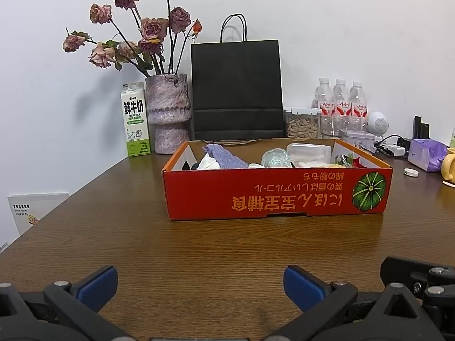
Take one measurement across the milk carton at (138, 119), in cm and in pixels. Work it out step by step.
Physical span: about 7.5 cm
Edge pixels: (123, 121), (147, 118)
Span in pixels = sqrt((147 - 123)^2 + (121 - 118)^2) = 24 px
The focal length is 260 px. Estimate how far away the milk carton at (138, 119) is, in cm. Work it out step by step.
Distance from the camera = focal length * physical span / span in pixels = 260 * 7.5 / 24 = 81.2 cm
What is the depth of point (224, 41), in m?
0.724
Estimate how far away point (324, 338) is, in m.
0.057
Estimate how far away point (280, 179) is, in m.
0.322
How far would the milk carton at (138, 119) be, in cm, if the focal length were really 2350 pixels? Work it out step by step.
Distance from the camera = focal length * physical span / span in pixels = 2350 * 7.5 / 24 = 734.4 cm
